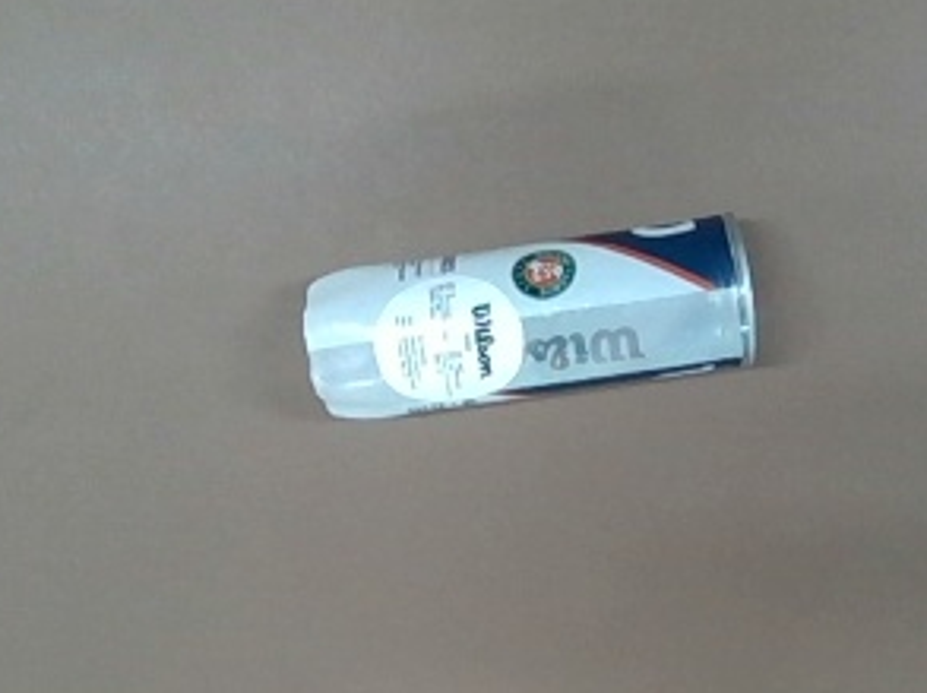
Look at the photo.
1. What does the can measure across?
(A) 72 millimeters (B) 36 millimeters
(A)
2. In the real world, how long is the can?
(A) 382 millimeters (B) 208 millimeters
(B)
